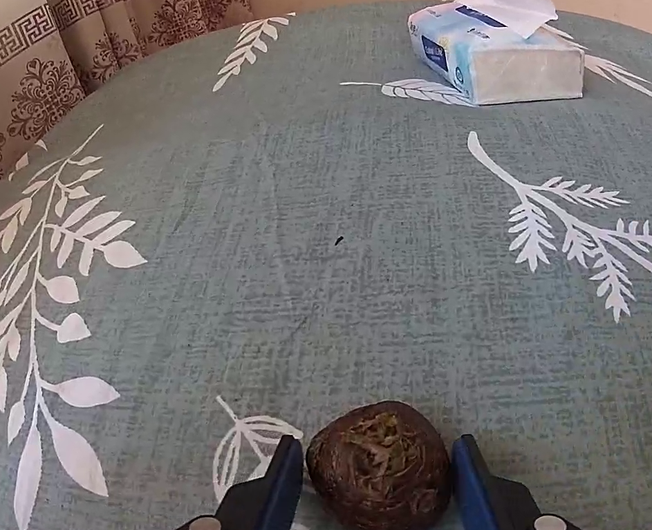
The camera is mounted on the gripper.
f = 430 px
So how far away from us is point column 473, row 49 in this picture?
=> About 23.3 centimeters from the camera.
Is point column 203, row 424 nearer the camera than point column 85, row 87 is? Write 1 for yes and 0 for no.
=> 1
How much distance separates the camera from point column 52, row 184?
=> Close to 31.6 centimeters.
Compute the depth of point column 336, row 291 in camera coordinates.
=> Depth: 17.0 centimeters.
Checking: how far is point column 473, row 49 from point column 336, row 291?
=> approx 18.3 centimeters
